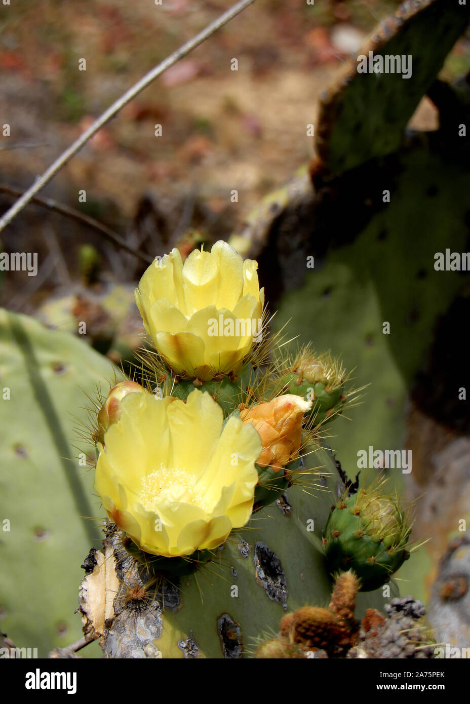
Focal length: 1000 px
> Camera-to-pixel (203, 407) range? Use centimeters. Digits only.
41.1
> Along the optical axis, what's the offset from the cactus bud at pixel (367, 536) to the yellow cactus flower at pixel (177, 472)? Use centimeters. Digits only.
-7.3
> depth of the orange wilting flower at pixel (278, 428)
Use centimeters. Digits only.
42.4
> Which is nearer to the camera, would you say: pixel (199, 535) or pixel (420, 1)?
pixel (199, 535)
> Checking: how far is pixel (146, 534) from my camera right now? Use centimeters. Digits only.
39.1
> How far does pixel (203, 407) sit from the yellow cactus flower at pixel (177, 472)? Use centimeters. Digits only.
3.0
